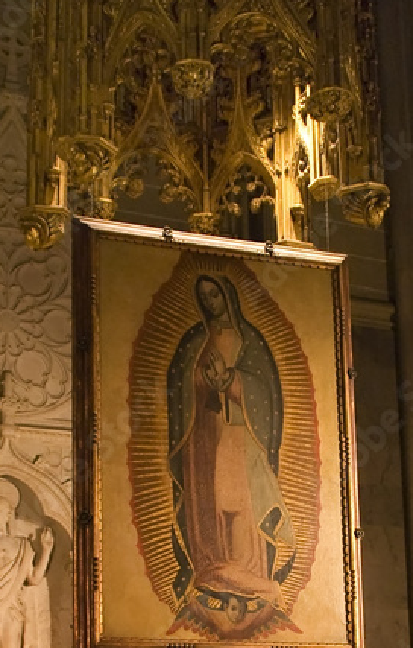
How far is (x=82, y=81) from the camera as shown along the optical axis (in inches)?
283

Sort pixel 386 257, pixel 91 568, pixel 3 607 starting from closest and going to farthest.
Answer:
pixel 91 568 < pixel 3 607 < pixel 386 257

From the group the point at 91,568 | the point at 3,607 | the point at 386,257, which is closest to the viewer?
the point at 91,568

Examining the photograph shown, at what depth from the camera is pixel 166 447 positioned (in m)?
7.03

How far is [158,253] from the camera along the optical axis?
24.1 feet

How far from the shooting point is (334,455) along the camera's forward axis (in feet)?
24.2

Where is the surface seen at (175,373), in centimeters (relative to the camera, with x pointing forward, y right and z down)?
(721, -16, 26)

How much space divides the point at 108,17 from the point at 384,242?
6261mm

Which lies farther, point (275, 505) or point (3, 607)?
point (3, 607)

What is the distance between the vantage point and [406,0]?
13.1 metres

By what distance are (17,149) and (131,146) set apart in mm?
3298

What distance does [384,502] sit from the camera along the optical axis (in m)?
12.0

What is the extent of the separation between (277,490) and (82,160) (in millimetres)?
1976

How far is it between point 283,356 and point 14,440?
324 centimetres

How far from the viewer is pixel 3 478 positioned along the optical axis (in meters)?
10.0

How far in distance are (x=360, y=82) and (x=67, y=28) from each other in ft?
5.13

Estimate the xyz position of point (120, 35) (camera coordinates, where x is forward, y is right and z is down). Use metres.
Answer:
(7.05, -0.43, -1.43)

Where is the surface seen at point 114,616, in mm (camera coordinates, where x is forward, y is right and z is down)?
(6525, -443, 1406)

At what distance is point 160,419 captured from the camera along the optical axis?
23.2ft

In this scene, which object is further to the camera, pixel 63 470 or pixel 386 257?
pixel 386 257

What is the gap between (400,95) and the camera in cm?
1283

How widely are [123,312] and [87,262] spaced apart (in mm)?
325
